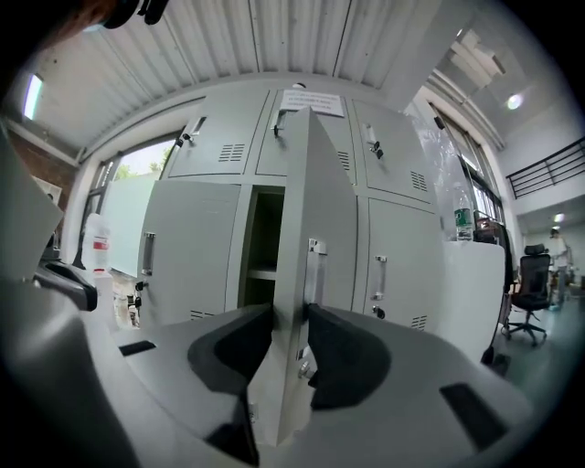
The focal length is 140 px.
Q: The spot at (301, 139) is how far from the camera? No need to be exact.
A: About 0.12 m
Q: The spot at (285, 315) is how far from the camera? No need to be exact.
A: About 0.10 m
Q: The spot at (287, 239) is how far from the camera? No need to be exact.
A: About 0.11 m
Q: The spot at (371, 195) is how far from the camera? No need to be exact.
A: About 0.32 m
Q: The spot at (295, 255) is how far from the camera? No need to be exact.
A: About 0.10 m
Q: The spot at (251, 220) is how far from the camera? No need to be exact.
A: About 0.32 m
